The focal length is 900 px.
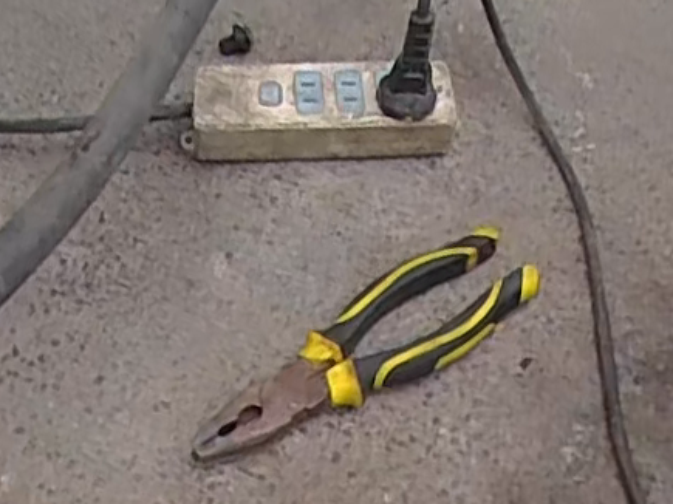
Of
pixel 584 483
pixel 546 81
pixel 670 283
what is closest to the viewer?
pixel 584 483

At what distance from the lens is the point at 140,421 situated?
0.450m

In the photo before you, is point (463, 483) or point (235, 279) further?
point (235, 279)

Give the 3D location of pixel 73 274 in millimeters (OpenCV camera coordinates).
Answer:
(-147, 12, 500)

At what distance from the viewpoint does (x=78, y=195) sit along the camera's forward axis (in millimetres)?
394

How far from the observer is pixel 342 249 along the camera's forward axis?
51.4cm

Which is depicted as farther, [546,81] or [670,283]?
[546,81]

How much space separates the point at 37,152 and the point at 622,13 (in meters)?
0.400

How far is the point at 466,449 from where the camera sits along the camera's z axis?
17.53 inches

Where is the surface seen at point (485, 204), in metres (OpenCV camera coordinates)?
(0.087, -0.028, 0.529)

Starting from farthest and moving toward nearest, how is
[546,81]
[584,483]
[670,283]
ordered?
[546,81]
[670,283]
[584,483]

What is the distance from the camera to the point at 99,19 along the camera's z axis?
63.7 cm

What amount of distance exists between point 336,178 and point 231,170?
64 millimetres

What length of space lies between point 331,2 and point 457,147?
0.571 feet

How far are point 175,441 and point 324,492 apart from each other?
0.078m

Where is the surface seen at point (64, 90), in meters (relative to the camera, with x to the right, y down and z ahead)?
(-0.179, -0.106, 0.588)

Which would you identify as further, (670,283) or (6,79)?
(6,79)

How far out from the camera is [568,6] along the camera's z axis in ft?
2.041

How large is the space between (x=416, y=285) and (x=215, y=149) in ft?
0.485

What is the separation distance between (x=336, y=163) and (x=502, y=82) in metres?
0.129

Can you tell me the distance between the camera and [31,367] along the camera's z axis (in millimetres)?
467

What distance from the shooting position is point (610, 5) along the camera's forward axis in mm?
623

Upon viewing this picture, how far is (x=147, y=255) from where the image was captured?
506 mm
